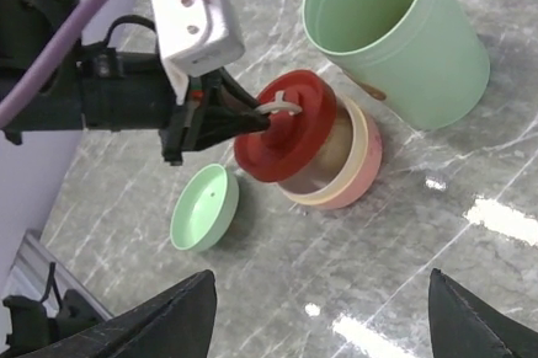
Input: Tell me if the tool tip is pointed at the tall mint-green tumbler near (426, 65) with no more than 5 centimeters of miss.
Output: No
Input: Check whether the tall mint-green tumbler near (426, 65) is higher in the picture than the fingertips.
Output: Yes
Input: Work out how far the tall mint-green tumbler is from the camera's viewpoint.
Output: Around 37.4 centimeters
